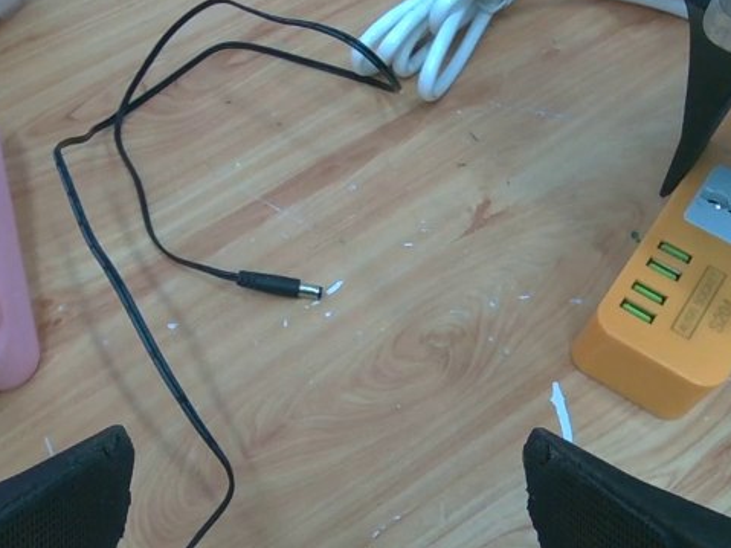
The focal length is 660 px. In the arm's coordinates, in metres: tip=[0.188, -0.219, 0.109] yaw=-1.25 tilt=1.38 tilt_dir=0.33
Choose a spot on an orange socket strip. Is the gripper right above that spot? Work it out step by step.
Orange socket strip: at (664, 338)
Spot straight below the gripper: (340, 543)
Error right in the picture ≈ 0.114 m
Error up in the picture ≈ 0.063 m
Picture right, in the arm's axes = (cos(yaw), sin(yaw)) = (cos(-1.25), sin(-1.25)) = (0.315, -0.949)
Picture up, in the arm's axes = (-sin(yaw), cos(yaw)) = (0.949, 0.315)
Move = error right × picture right + error up × picture up = 0.114 × (0.315, -0.949) + 0.063 × (0.949, 0.315) = (0.096, -0.088) m
New position = tip + move = (0.188, -0.219) + (0.096, -0.088) = (0.284, -0.307) m
Distance to move = √(0.096² + (-0.088)²) = 0.130 m
Lined up (within 0.02 m)? 0.130 ≥ 0.02, so no
